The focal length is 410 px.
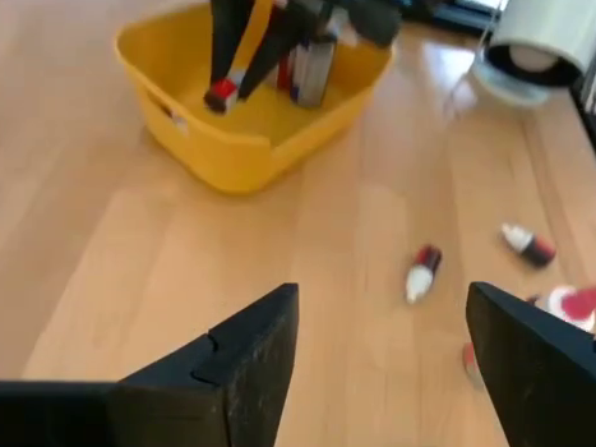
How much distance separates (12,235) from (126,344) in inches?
4.44

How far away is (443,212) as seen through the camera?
358 millimetres

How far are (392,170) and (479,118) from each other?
149 millimetres

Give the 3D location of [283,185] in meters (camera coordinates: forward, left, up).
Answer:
(0.348, 0.011, 0.031)

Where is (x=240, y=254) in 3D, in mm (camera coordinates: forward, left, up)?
(303, 41, -23)

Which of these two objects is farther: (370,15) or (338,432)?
(370,15)

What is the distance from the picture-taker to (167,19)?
33.5cm

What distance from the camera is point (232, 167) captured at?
302mm

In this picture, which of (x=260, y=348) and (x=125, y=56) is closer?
(x=260, y=348)

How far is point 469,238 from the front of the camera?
1.133 ft

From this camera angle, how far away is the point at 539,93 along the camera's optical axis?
47.1 centimetres

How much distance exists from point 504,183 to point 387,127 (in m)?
0.13

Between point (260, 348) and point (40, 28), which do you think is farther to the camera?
point (40, 28)

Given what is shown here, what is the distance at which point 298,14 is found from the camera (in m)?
0.28

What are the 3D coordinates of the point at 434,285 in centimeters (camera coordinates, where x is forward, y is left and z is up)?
(31.2, -10.6, -4.8)

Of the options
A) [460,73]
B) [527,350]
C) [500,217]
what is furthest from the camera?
[460,73]

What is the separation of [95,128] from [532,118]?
0.46 metres

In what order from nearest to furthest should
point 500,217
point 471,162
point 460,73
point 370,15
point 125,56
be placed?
1. point 370,15
2. point 125,56
3. point 500,217
4. point 471,162
5. point 460,73

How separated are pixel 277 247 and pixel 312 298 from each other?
48mm

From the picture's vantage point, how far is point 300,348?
0.879ft

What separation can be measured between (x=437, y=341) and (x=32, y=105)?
1.221 ft

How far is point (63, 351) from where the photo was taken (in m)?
0.24

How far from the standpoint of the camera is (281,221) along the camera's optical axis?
326 mm
